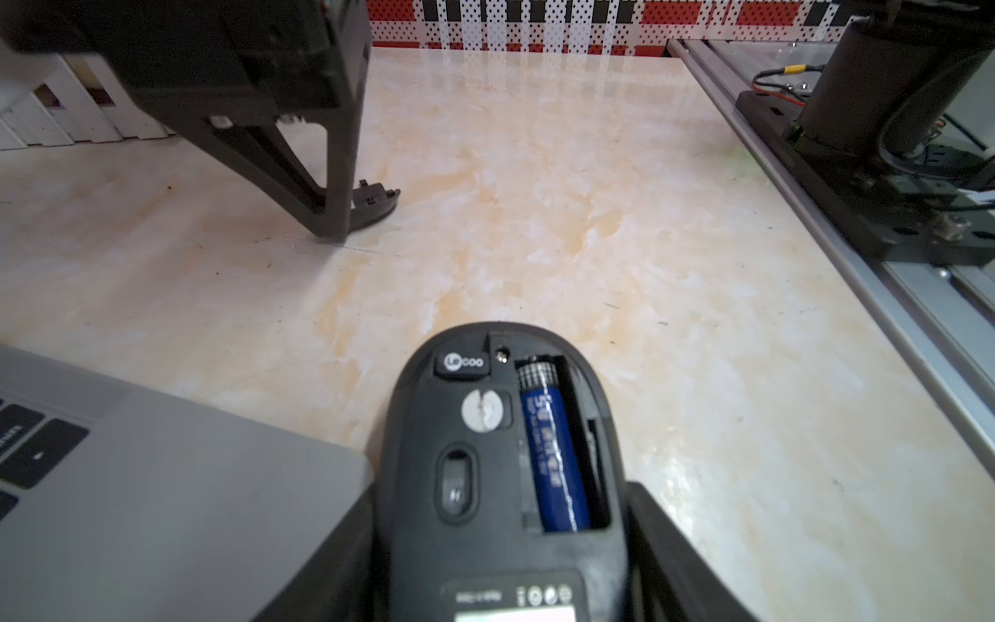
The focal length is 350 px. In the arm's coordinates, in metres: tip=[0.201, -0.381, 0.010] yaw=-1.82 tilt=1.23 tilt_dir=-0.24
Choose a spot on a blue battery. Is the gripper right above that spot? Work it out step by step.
Blue battery: at (561, 497)
Spot straight below the gripper: (503, 505)
Gap right in the picture ~ 0.014 m
Gap up in the picture ~ -0.005 m, after correcting for the viewing angle (in raw pixels, the point is above the landing spot)
Picture right, in the arm's axes = (cos(yaw), sin(yaw)) = (cos(-1.82), sin(-1.82)) = (-0.247, -0.969)
Picture up, in the arm's axes = (-sin(yaw), cos(yaw)) = (0.969, -0.247)
Move = gap right * picture right + gap up * picture up = 0.014 * (-0.247, -0.969) + (-0.005) * (0.969, -0.247) = (-0.008, -0.012) m
Goal = tip + move = (0.201, -0.381) + (-0.008, -0.012) = (0.193, -0.393) m
Distance to move = sqrt((-0.008)**2 + (-0.012)**2) = 0.014 m
Lined up (within 0.02 m)? 0.014 < 0.02, so yes
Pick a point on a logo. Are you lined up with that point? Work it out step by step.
Logo: at (454, 361)
Spot straight below the gripper: (503, 505)
Gap right in the picture ~ -0.011 m
Gap up in the picture ~ 0.024 m
Picture right, in the arm's axes = (cos(yaw), sin(yaw)) = (cos(-1.82), sin(-1.82)) = (-0.247, -0.969)
Picture up, in the arm's axes = (-sin(yaw), cos(yaw)) = (0.969, -0.247)
Move = gap right * picture right + gap up * picture up = -0.011 * (-0.247, -0.969) + 0.024 * (0.969, -0.247) = (0.026, 0.005) m
Goal = tip + move = (0.201, -0.381) + (0.026, 0.005) = (0.227, -0.376) m
Distance to move = sqrt(0.026**2 + 0.005**2) = 0.026 m
Lined up (within 0.02 m)? 0.026 >= 0.02, so no
